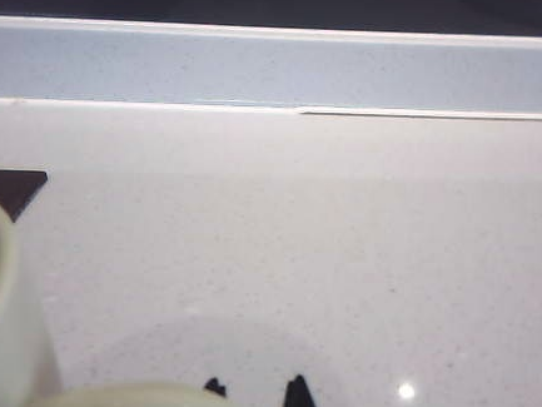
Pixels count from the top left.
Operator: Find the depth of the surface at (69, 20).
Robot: 15.3in
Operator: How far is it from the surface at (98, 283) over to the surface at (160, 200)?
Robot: 2.7in
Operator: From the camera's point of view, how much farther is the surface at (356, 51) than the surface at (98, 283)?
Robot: 5.4in
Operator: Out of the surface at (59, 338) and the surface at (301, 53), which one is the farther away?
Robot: The surface at (301, 53)
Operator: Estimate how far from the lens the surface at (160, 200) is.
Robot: 11.8in
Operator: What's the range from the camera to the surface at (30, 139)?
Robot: 14.1in
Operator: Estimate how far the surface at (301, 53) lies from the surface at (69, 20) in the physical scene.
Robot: 6.1in
